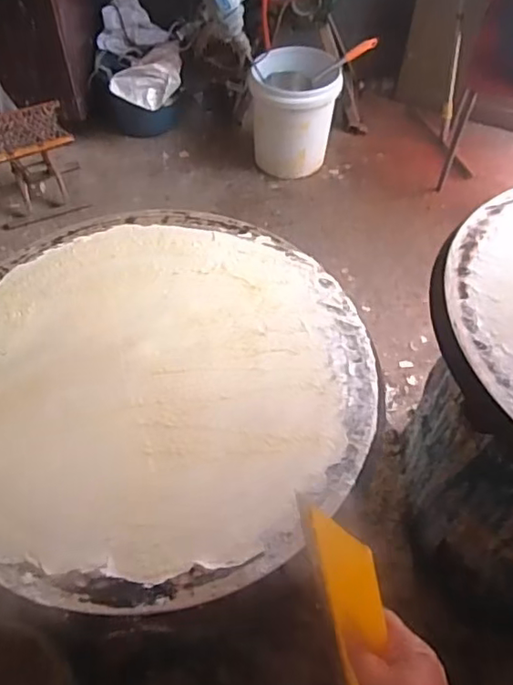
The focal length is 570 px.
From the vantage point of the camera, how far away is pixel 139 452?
0.695 metres

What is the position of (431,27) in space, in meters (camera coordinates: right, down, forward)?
(0.660, -1.194, 2.144)

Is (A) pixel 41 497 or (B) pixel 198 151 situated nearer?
(A) pixel 41 497

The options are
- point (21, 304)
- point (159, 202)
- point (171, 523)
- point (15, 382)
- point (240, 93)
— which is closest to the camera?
point (171, 523)

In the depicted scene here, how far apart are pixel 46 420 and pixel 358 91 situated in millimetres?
2196

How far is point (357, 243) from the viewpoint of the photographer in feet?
6.452

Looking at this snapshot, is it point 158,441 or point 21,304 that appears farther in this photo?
point 21,304

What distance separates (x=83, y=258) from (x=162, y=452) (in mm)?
371

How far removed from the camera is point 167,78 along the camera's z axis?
2000 mm

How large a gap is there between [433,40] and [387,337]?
1.225m

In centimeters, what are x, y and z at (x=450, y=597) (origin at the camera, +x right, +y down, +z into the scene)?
(39.6, 52.3, 124.8)

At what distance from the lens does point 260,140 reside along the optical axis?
6.884 ft

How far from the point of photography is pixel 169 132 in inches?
89.47

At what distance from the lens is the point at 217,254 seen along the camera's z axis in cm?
90.5

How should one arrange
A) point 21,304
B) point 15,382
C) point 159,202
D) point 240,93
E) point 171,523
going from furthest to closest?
point 240,93, point 159,202, point 21,304, point 15,382, point 171,523

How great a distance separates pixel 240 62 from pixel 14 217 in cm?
97.6

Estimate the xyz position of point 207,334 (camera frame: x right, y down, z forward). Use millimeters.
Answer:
(-72, -12, 813)

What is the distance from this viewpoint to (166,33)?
2164mm

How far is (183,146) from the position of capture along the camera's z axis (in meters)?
2.243

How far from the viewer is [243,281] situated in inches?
34.46

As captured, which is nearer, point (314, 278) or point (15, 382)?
point (15, 382)

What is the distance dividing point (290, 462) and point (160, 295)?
1.050ft

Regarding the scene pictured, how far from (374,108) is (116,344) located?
198.5cm
